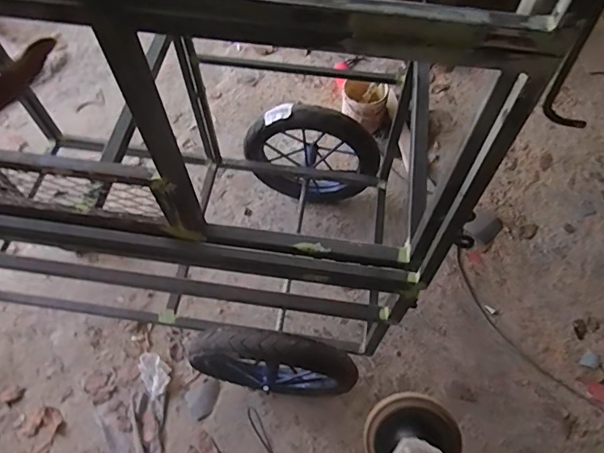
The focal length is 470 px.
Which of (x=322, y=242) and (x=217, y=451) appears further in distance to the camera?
(x=217, y=451)

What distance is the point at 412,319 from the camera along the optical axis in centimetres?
166.5

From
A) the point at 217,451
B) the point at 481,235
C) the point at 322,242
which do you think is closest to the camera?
the point at 322,242

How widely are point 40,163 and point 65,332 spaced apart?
117.6cm

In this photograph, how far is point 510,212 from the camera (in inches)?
74.45

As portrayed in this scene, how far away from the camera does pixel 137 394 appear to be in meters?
1.529

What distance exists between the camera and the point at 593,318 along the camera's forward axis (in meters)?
1.675

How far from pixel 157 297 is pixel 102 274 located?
72.8cm

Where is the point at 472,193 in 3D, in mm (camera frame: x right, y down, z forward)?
(185, -35, 506)

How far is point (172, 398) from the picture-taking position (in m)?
1.523

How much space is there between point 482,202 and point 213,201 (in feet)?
3.603

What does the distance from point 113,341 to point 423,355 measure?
107.4cm

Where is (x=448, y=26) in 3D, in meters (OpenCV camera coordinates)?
(0.107, -0.146, 0.342)

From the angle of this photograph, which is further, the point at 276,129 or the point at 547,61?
the point at 276,129

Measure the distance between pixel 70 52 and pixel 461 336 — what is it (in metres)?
2.261

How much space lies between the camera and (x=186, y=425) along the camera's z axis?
1483 mm

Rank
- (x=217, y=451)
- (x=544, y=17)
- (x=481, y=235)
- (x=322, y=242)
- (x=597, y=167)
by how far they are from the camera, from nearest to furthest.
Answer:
1. (x=544, y=17)
2. (x=322, y=242)
3. (x=217, y=451)
4. (x=481, y=235)
5. (x=597, y=167)

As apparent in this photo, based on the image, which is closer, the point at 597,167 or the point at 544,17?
the point at 544,17

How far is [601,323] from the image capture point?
1.666 m

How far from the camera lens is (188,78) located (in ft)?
4.289

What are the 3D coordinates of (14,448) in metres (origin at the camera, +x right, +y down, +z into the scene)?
(-0.905, 0.700, 1.472)

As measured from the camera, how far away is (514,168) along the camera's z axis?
1990 mm

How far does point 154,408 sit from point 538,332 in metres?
1.324
